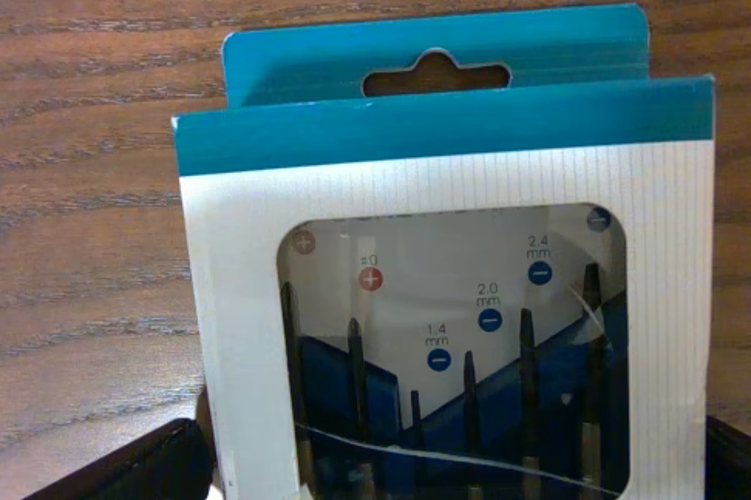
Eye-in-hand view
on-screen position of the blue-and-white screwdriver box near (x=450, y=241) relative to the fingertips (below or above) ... above
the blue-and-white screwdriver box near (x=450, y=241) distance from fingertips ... 4.4 cm
